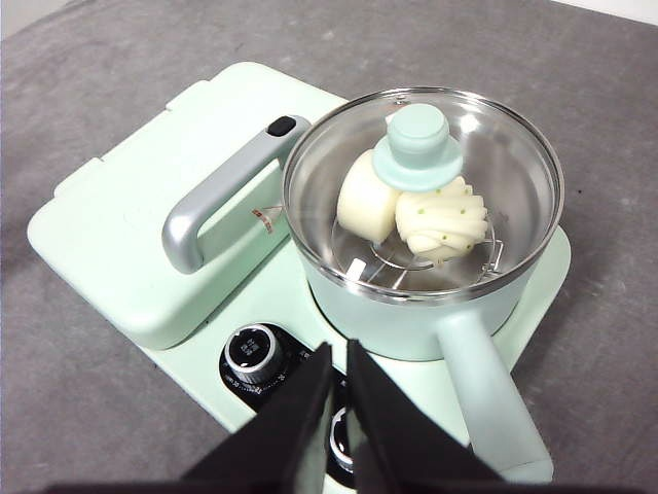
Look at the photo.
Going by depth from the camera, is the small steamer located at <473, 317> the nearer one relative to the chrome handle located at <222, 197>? Yes.
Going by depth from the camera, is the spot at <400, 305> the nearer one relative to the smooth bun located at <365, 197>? Yes.
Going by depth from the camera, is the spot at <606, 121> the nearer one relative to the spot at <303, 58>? Yes.
